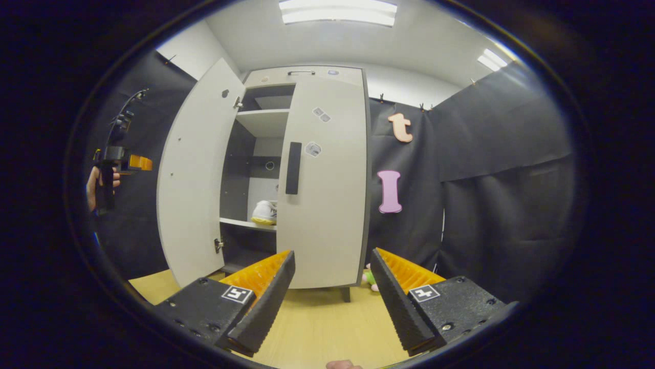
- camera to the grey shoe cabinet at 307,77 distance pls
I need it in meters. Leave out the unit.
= 0.489
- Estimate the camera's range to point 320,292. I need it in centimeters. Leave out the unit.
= 53.4
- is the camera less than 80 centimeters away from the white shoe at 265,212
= yes
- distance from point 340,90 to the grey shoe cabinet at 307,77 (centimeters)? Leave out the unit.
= 14.8
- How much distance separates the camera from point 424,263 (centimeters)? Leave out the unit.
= 100.7
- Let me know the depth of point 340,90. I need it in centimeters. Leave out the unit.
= 50.3
